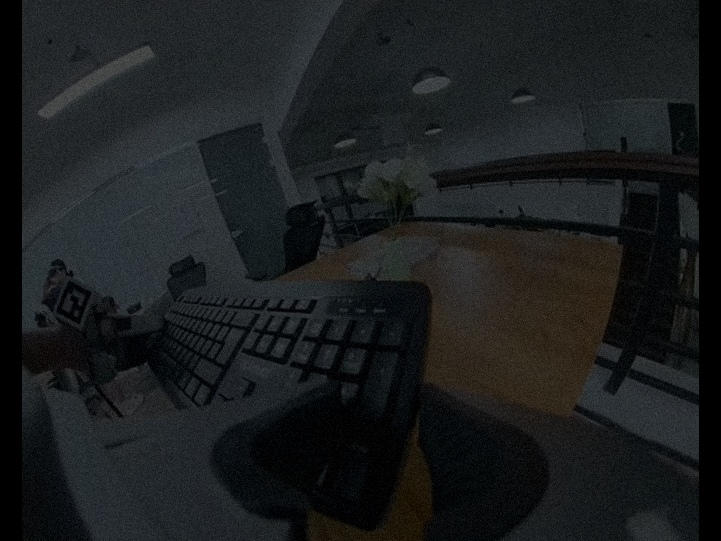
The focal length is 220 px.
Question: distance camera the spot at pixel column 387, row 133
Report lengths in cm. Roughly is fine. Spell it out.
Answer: five hundred seventeen centimetres

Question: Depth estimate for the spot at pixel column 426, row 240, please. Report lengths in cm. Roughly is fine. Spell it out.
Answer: sixty-nine centimetres

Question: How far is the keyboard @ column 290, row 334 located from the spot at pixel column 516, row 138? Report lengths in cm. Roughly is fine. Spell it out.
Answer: six hundred sixty-five centimetres

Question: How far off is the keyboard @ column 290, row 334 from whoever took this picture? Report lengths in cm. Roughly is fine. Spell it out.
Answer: twelve centimetres

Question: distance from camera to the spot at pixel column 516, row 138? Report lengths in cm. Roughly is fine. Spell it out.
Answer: four hundred twenty-six centimetres

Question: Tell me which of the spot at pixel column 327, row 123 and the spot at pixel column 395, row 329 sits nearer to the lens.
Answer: the spot at pixel column 395, row 329

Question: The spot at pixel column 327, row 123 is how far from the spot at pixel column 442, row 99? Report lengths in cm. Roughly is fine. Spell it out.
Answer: three hundred fifteen centimetres

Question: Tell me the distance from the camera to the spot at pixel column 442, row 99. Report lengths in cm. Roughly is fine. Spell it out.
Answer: four hundred seventy-eight centimetres

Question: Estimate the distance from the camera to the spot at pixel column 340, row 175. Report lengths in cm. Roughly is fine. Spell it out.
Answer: five hundred ninety-one centimetres

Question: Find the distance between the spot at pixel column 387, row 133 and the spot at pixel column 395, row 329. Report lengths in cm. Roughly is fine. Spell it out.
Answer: six hundred twenty-six centimetres

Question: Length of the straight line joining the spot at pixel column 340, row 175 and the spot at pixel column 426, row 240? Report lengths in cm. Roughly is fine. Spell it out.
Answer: five hundred eighty-seven centimetres

